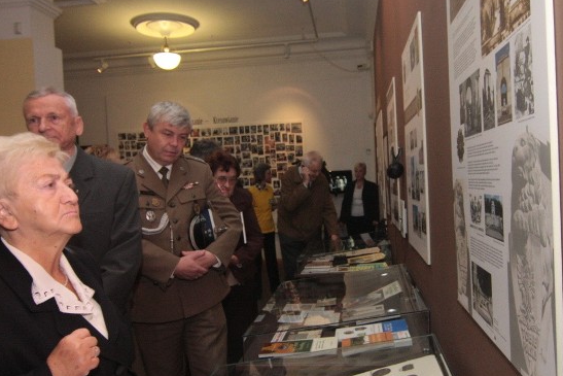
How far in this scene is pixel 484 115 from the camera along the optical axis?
4.19 feet

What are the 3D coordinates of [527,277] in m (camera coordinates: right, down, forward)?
(0.48, 0.18, 1.03)

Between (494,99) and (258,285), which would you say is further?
(258,285)

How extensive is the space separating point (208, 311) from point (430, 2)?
188 centimetres

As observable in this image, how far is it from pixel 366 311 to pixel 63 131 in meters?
1.60

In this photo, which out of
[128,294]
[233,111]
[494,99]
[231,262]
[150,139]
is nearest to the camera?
[494,99]

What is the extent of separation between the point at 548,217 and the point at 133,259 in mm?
1893

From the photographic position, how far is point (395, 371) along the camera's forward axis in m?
1.67

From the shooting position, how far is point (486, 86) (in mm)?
1240

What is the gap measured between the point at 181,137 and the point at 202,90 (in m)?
7.67

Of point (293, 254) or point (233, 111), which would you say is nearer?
point (293, 254)

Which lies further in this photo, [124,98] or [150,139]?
[124,98]

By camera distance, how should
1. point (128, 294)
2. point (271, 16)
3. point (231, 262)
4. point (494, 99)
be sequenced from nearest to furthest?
1. point (494, 99)
2. point (128, 294)
3. point (231, 262)
4. point (271, 16)

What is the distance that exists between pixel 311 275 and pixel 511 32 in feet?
8.29

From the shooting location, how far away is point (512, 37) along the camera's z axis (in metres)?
1.05

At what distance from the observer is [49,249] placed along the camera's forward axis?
61.2 inches

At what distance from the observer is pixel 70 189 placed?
1.60 m

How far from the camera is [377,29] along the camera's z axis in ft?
21.5

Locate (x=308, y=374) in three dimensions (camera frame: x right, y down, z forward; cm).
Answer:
(9, 61, 176)

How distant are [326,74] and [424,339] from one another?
856cm

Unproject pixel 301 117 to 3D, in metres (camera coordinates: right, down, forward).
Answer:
(0.37, -1.30, 10.04)

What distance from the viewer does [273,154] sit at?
10095 millimetres

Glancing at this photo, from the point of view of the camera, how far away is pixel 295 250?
621 cm
